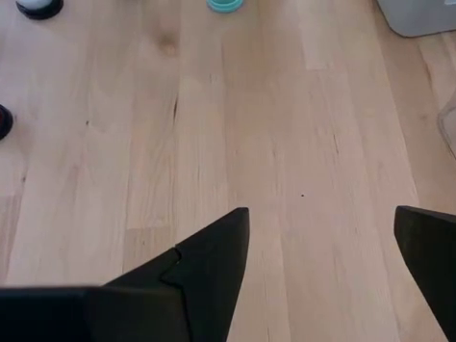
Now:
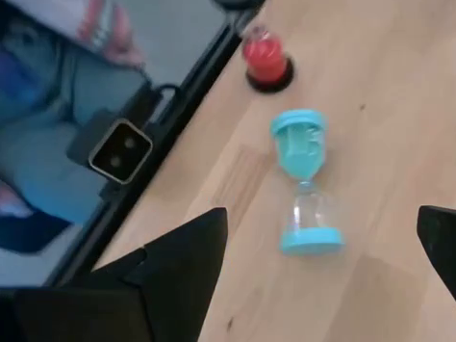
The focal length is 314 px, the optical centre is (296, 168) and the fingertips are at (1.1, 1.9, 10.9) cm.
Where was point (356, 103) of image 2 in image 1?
[82, 120]
